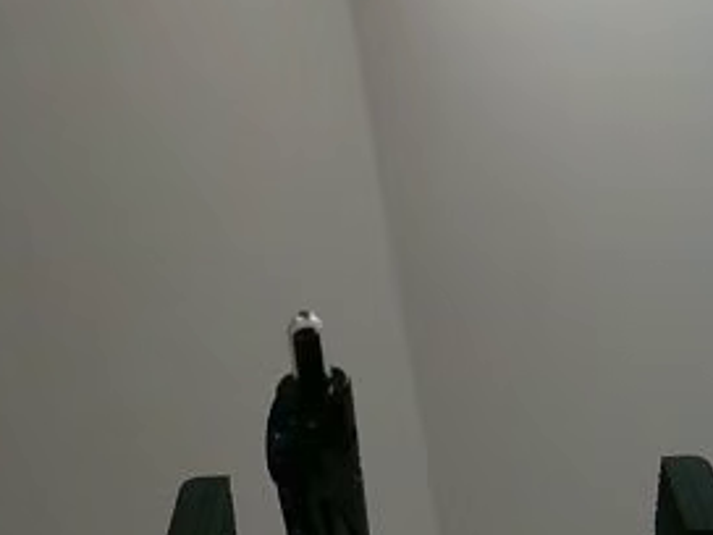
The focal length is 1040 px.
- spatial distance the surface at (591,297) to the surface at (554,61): 184 mm
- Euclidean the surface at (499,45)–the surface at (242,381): 345 mm
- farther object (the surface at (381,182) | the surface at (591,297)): The surface at (381,182)
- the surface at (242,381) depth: 846 mm
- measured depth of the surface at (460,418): 935 mm
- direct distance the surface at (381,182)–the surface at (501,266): 182 mm
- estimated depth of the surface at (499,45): 840 mm
